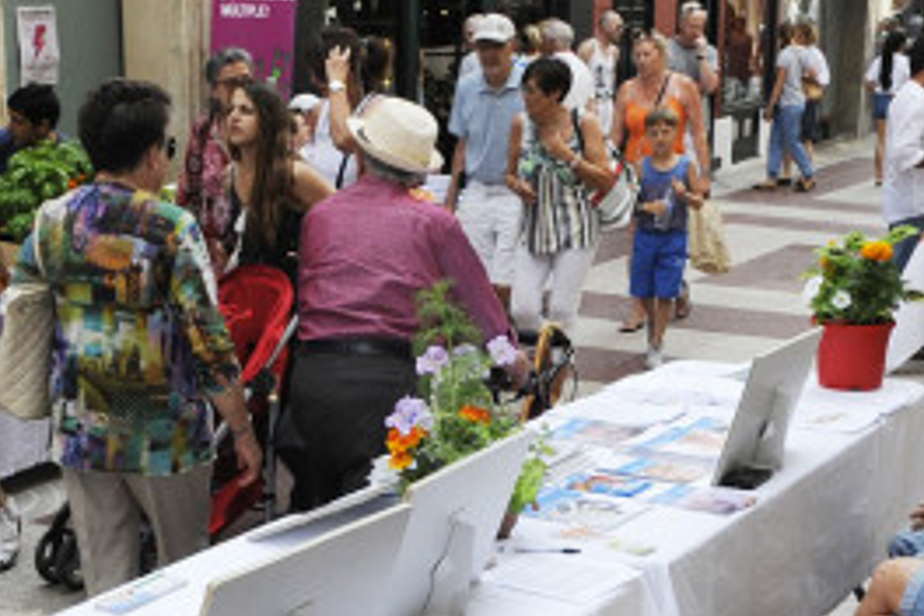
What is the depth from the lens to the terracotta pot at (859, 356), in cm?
505.5
